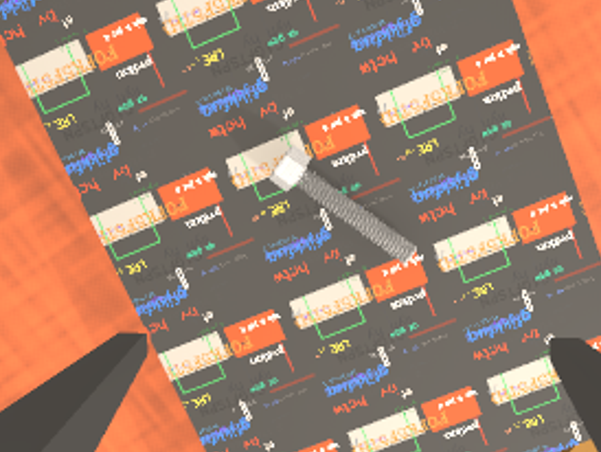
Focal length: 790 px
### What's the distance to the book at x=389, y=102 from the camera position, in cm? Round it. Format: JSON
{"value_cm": 27}

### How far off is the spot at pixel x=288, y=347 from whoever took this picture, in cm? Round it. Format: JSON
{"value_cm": 29}

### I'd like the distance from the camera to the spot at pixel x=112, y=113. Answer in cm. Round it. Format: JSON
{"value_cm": 27}

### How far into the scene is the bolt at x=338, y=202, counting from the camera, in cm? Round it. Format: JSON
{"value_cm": 27}

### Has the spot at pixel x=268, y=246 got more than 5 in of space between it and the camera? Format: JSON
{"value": true}

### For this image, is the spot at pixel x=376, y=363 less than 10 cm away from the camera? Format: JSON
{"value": false}

